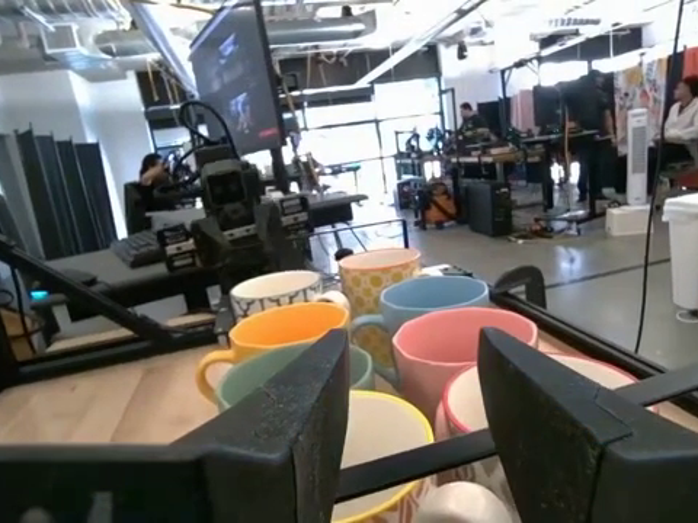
> Given the surface at (x=585, y=207) and the surface at (x=265, y=391), return the one closer to the camera.
[a] the surface at (x=265, y=391) [b] the surface at (x=585, y=207)
[a] the surface at (x=265, y=391)
> Given the surface at (x=509, y=161) and the surface at (x=281, y=201), return the one closer to the camera.
[a] the surface at (x=509, y=161) [b] the surface at (x=281, y=201)
[b] the surface at (x=281, y=201)
> Given the surface at (x=9, y=397) and the surface at (x=602, y=207), return the one closer to the camera.
[a] the surface at (x=602, y=207) [b] the surface at (x=9, y=397)
[b] the surface at (x=9, y=397)
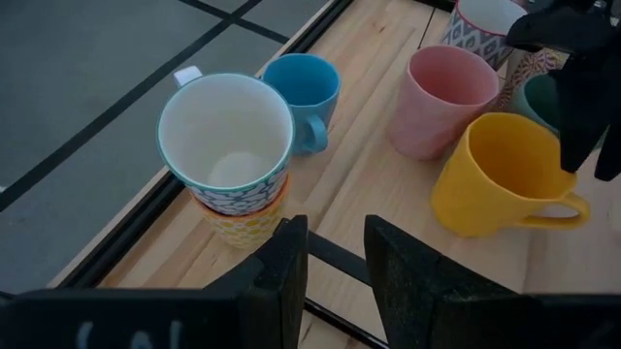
> Given the surface at (x=56, y=244) and the surface at (x=390, y=45), return the one closer to the camera.
[a] the surface at (x=56, y=244) [b] the surface at (x=390, y=45)
[b] the surface at (x=390, y=45)
> Given the surface at (x=554, y=265) and the surface at (x=140, y=173), return the one closer to the camera.
[a] the surface at (x=554, y=265) [b] the surface at (x=140, y=173)
[a] the surface at (x=554, y=265)
> Given the surface at (x=367, y=131) and the surface at (x=48, y=275), return the one closer to the camera.
[a] the surface at (x=48, y=275) [b] the surface at (x=367, y=131)
[b] the surface at (x=367, y=131)
